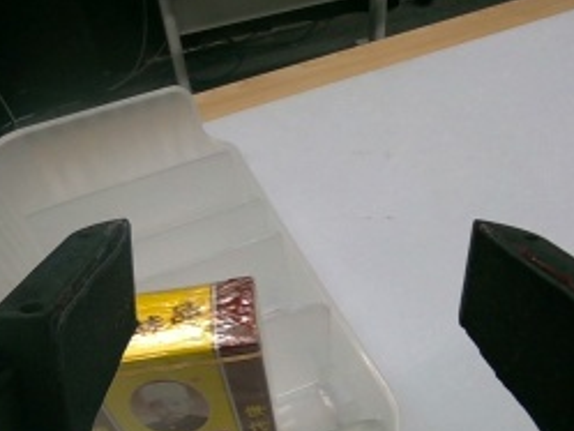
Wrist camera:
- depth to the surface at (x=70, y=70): 144.2 cm
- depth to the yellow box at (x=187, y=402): 14.1 cm
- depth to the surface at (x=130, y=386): 13.3 cm
